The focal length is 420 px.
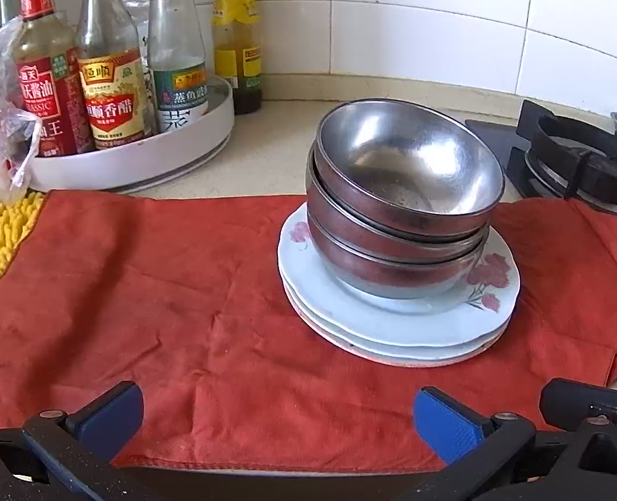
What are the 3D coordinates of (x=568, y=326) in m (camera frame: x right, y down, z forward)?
(0.202, 0.053, 0.281)

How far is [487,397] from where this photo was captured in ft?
0.765

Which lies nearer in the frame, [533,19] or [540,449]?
[540,449]

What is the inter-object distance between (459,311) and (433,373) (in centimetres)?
4.3

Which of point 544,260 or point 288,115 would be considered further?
point 288,115

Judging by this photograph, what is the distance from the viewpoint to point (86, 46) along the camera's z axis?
32.2 cm

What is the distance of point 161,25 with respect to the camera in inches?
14.15

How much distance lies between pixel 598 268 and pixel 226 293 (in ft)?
1.078

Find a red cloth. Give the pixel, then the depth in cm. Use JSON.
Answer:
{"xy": [147, 305], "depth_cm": 28.9}

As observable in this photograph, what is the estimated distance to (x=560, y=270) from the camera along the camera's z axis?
1.085ft

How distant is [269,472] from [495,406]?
0.457 feet

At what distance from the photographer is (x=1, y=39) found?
0.271m

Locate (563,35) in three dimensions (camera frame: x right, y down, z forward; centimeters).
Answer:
(44.2, -38.0, 56.7)

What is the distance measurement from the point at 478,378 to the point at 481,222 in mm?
100

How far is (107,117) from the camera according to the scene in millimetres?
368

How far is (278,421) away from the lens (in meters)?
0.220

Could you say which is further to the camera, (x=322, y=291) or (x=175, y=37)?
(x=175, y=37)

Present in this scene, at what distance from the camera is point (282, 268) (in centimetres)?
27.7
